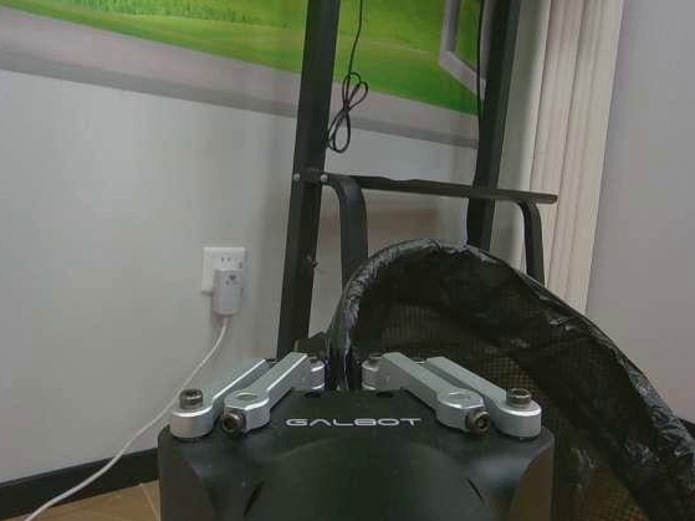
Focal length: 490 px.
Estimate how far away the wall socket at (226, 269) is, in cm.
93.3
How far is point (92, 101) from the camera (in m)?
0.75
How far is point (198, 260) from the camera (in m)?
0.89
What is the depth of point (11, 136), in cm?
70.1
